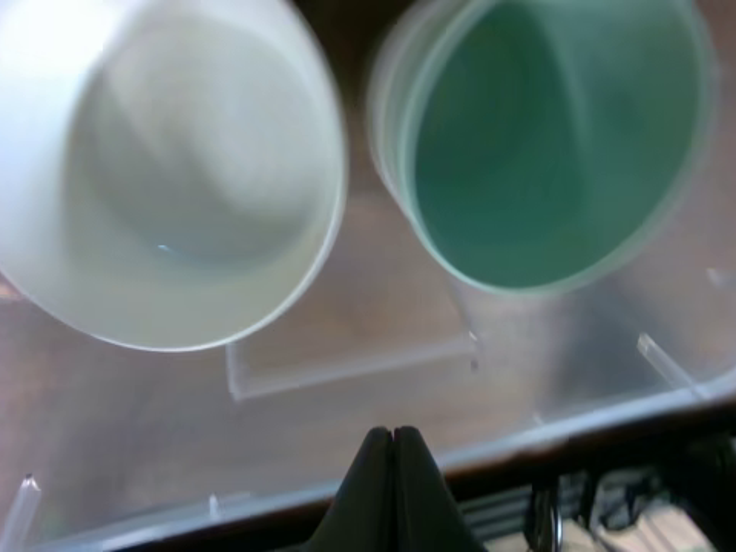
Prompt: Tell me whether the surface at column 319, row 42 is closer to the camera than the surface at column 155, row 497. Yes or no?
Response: Yes

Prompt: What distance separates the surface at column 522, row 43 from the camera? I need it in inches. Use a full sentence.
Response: Judging by eye, the surface at column 522, row 43 is 7.8in from the camera.

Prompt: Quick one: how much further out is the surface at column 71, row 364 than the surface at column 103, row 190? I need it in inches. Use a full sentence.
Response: Relative to the surface at column 103, row 190, the surface at column 71, row 364 is further back by 2.6in.

